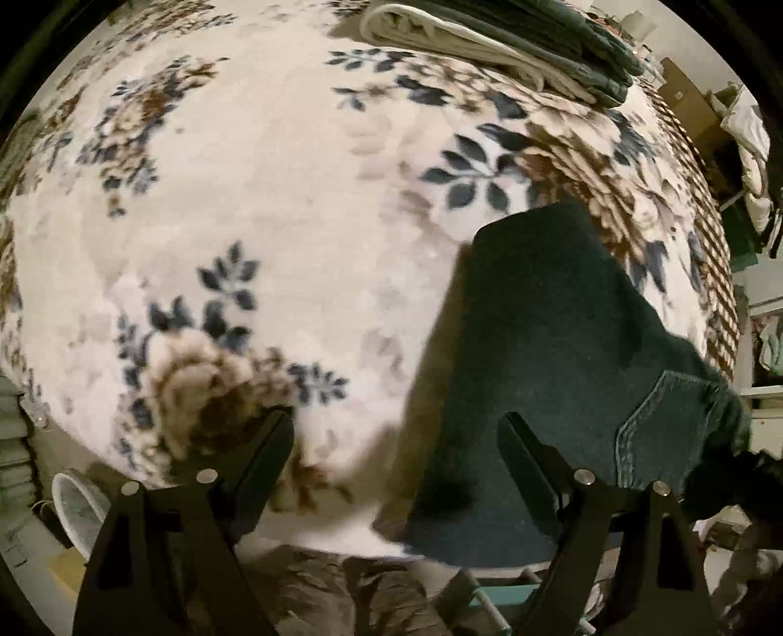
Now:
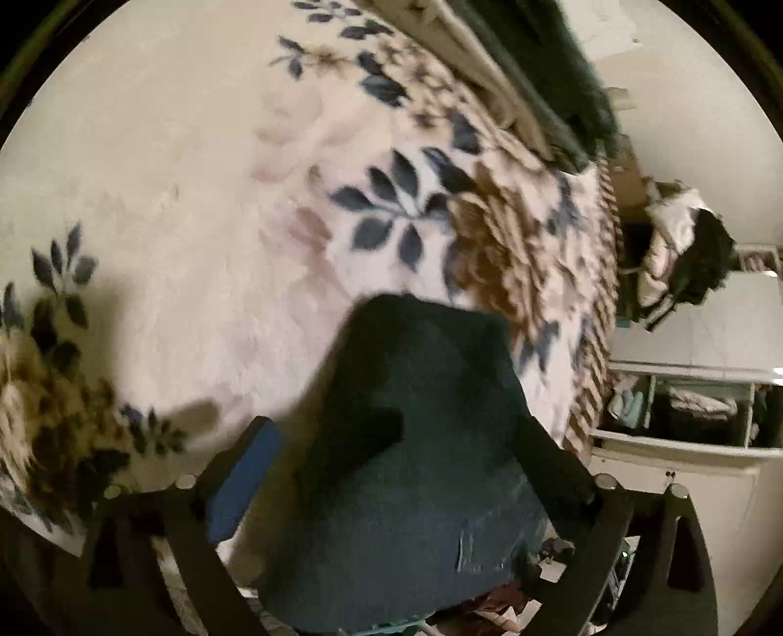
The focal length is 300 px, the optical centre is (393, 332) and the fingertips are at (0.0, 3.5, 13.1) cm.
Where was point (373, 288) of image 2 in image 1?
[475, 231]
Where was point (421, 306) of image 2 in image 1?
[518, 216]
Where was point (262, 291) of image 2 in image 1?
[390, 253]
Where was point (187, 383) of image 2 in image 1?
[344, 336]
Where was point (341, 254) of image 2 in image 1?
[443, 214]
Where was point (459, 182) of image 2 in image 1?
[518, 142]
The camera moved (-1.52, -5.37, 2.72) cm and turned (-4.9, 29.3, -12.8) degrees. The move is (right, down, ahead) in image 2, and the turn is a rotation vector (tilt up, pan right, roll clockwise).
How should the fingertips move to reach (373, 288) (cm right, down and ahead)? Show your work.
Same point in image 1: (475, 231)
Lens distortion: small
Without the rotation = (475, 231) rotated by (4.9, -29.3, 12.8) degrees = (343, 208)
Shift in y = 208 − 288 = -80 px
Pixels from centre = 208 − 332 = -124 px
Depth = (focal length × move down − pixels from centre × move ahead) / shift = (300 × (-5.37) − (-124) × 2.72) / (-80) = (-1611 − (-337.28)) / (-80) = -1273.72 / (-80) = 15.9 cm
Right of the camera = (x − centre x) × depth / focal length = (373 − 393) × 15.9 / 300 = -1.1 cm
Down from the camera = (y − centre y) × depth / focal length = (288 − 332) × 15.9 / 300 = -2.3 cm
From the fingertips = (right, down, depth) − fingertips = (-1.1, -2.3, 15.9) − (0.0, 3.5, 13.1) = (-1.1, -5.8, 2.8) cm
Would the fingertips close on that exact spot? no
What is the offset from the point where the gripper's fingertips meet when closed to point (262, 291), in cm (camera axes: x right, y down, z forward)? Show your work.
Same point in image 1: (390, 253)
Lens distortion: small
Without the rotation = (390, 253) rotated by (4.9, -29.3, 12.8) degrees = (245, 194)
Shift in y = 194 − 291 = -97 px
Pixels from centre = 194 − 332 = -138 px
Depth = (focal length × move down − pixels from centre × move ahead) / shift = (300 × (-5.37) − (-138) × 2.72) / (-97) = (-1611 − (-375.36)) / (-97) = -1235.64 / (-97) = 12.7 cm
Right of the camera ≈ -6.0 cm
Down from the camera ≈ -1.9 cm
From the fingertips = (right, down, depth) − fingertips = (-6.0, -1.9, 12.7) − (0.0, 3.5, 13.1) = (-6.0, -5.4, -0.4) cm
Would the fingertips close on that exact spot? no
